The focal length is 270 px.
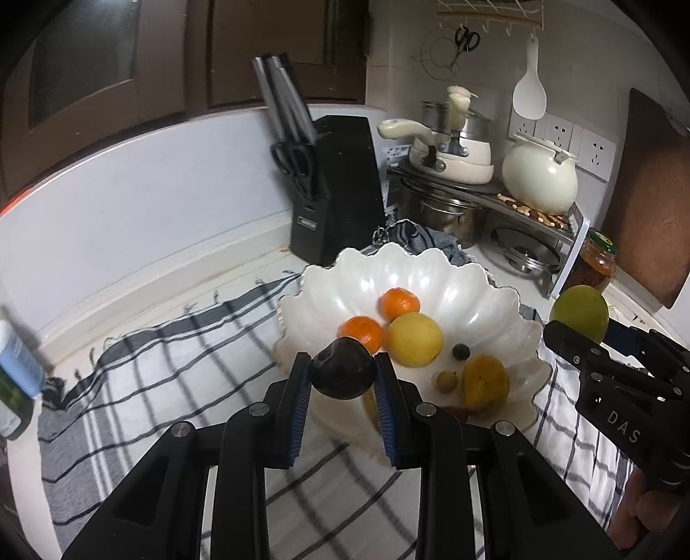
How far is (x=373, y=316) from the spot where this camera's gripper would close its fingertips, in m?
0.21

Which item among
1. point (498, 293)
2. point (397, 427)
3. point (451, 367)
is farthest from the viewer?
point (498, 293)

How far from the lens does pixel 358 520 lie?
158mm

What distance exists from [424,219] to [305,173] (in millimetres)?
248

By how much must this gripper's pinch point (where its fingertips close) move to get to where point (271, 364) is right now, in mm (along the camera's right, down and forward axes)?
(-78, 46, 151)

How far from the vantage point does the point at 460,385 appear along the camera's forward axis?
0.24m

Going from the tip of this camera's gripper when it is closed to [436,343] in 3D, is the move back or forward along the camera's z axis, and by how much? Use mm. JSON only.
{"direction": "forward", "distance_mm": 117}

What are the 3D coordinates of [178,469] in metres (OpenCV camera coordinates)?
(-0.040, 0.043, 0.045)

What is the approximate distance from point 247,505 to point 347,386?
0.242ft

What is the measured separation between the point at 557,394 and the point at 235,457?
36.3 centimetres

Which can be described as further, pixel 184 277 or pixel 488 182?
pixel 488 182

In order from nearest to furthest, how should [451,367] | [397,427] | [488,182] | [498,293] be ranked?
[397,427] → [451,367] → [498,293] → [488,182]

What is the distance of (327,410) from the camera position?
19.5 cm

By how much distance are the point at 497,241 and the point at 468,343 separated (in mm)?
248

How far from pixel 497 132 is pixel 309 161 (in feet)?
1.53

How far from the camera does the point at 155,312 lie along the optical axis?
13.13 inches

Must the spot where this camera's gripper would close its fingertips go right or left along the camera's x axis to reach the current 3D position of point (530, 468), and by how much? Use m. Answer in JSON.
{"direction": "right", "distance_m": 0.049}

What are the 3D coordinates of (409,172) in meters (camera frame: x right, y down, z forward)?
(0.127, -0.229, 0.455)

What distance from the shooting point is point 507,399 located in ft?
0.69

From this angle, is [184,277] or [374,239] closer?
[184,277]

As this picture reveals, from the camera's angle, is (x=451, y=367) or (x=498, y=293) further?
(x=498, y=293)

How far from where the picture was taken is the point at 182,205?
319mm

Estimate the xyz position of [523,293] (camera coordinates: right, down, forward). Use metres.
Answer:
(0.327, 0.002, 0.397)

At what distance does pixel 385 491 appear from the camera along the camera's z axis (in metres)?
0.18

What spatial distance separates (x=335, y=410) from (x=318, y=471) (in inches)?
2.39

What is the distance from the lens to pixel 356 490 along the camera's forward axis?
0.18 m

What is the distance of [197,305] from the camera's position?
0.35 meters
